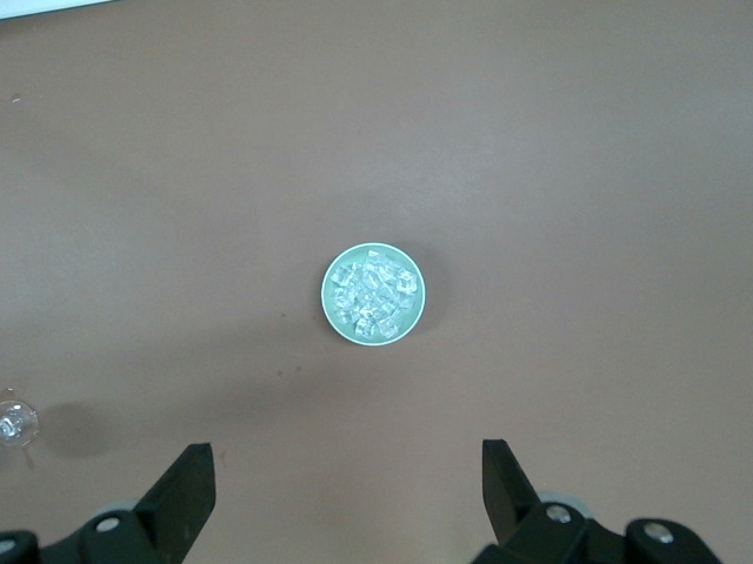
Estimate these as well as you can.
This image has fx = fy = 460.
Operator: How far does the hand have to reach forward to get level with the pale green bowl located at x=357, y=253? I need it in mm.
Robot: about 444 millimetres
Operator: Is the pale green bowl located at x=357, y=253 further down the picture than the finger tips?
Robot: no
